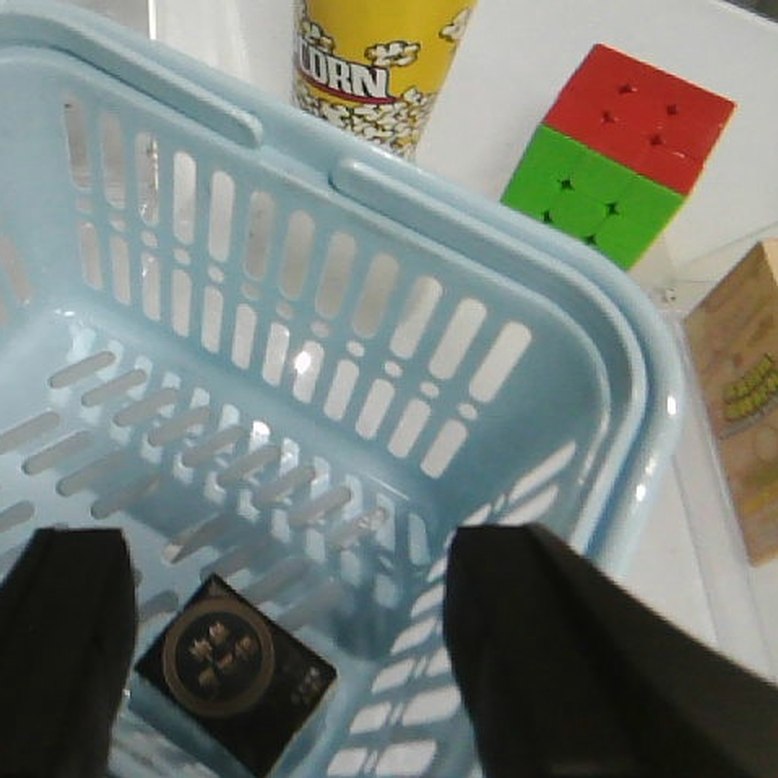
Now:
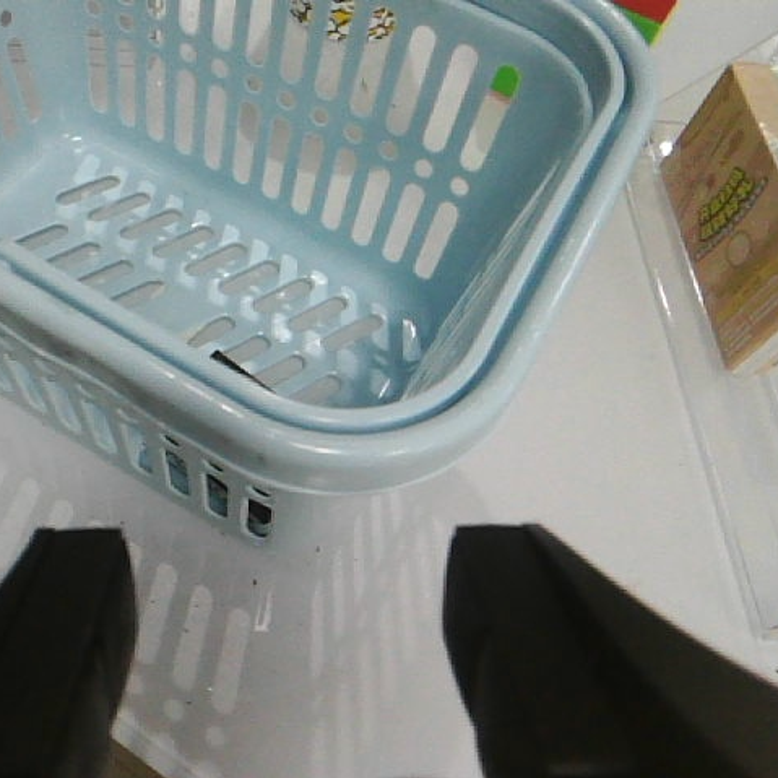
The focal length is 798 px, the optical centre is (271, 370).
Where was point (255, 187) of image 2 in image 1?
[256, 374]
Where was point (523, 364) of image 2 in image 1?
out of view
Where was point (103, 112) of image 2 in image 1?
[97, 289]
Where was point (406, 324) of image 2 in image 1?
[413, 517]
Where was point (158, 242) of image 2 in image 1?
[154, 429]
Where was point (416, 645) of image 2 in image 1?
out of view
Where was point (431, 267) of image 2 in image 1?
[439, 468]
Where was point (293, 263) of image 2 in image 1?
[294, 449]
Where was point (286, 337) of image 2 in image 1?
[286, 536]
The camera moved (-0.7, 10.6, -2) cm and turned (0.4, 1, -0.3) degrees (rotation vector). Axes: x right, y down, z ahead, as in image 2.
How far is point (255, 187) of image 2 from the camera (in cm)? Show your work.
Match in image 1: (256, 374)
Lens distortion: small
Corrected for the turn = (256, 374) rotated by (-0.4, -1, 0.3) degrees = (242, 379)
Parallax in y = 379 - 187 = 192 px
Pixels from centre = 379 - 370 = 9 px
Depth = (focal length × move down - pixels from centre × move ahead) / parallax = (798 × 10.6 - 9 × (-2)) / 192 = (8458.8 - (-18)) / 192 = 8476.8 / 192 = 44.1 cm
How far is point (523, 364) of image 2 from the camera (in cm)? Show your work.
Match in image 1: out of view, so can't triangulate
Depth ≈ 21.4 cm
